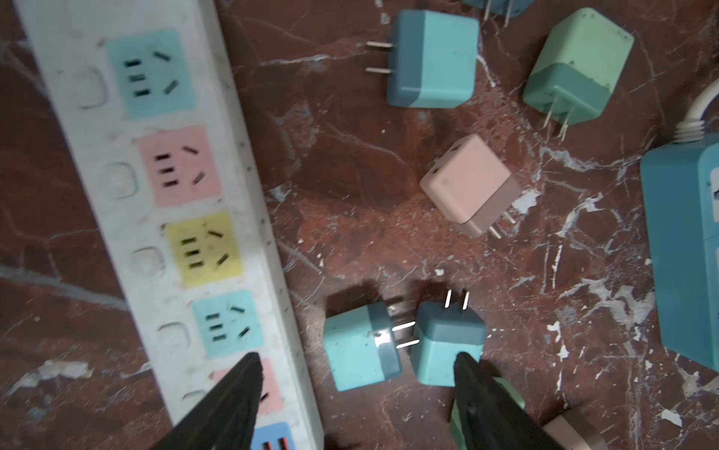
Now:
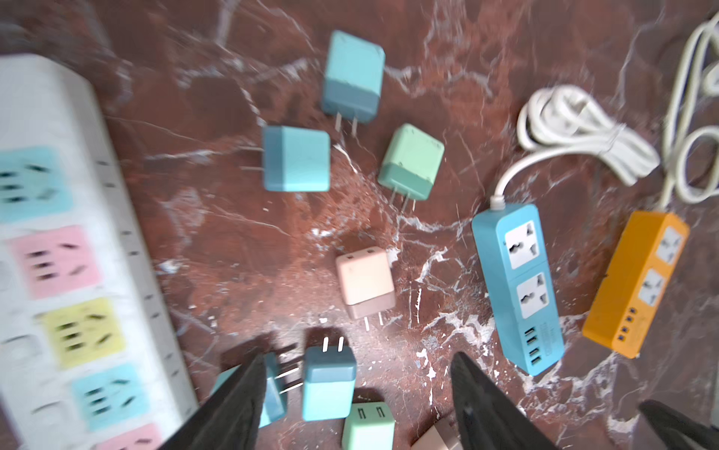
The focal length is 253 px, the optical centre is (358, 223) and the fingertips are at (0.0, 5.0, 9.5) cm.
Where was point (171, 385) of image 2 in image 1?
[284, 321]
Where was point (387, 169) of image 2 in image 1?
[547, 74]
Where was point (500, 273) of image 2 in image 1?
[695, 227]
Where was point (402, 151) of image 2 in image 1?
[575, 44]
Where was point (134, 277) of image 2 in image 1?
[250, 194]
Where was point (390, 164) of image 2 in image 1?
[555, 65]
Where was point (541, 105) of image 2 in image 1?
out of view
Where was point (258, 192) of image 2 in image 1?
[376, 109]
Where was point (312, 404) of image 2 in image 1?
[432, 365]
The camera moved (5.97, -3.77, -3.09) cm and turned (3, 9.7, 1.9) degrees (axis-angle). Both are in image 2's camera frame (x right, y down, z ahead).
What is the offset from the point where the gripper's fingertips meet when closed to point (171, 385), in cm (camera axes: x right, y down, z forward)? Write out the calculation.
Same point in image 1: (284, 321)
Lens distortion: small
With the camera's turn undone = (284, 321) rotated by (-3, -9.7, -1.9) degrees = (236, 347)
Parallax in x = 236 − 171 = 65 px
Pixels from centre = 236 − 358 = -122 px
Depth = (focal length × move right − pixels from centre × move ahead) / parallax = (253 × 5.97 − (-122) × (-3.09)) / 65 = (1510.41 − 376.98) / 65 = 1133.43 / 65 = 17.4 cm
Right of the camera ≈ -12.9 cm
Down from the camera ≈ 10.5 cm
From the fingertips = (right, down, depth) − fingertips = (-12.9, 10.5, 17.4) − (0.0, 5.0, 9.5) = (-12.9, 5.5, 7.9) cm
Between the fingers? no
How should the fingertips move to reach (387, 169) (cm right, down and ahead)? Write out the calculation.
Same point in image 1: (547, 74)
Lens distortion: small
With the camera's turn undone = (547, 74) rotated by (-3, -9.7, -1.9) degrees = (479, 100)
Parallax in x = 479 − 387 = 92 px
Pixels from centre = 479 − 358 = 121 px
Depth = (focal length × move right − pixels from centre × move ahead) / parallax = (253 × 5.97 − 121 × (-3.09)) / 92 = (1510.41 − (-373.89)) / 92 = 1884.3 / 92 = 20.5 cm
Right of the camera ≈ 2.3 cm
Down from the camera ≈ -4.1 cm
From the fingertips = (right, down, depth) − fingertips = (2.3, -4.1, 20.5) − (0.0, 5.0, 9.5) = (2.3, -9.1, 11.0) cm
Between the fingers? no
